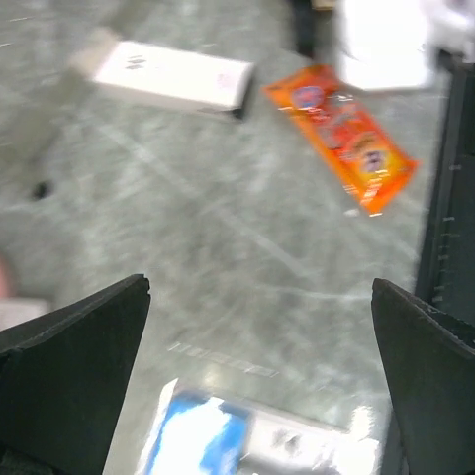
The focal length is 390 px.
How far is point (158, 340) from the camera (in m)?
0.37
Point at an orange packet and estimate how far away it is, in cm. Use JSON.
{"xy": [371, 167], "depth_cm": 39.2}
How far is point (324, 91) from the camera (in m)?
0.41
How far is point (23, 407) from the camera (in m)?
0.08
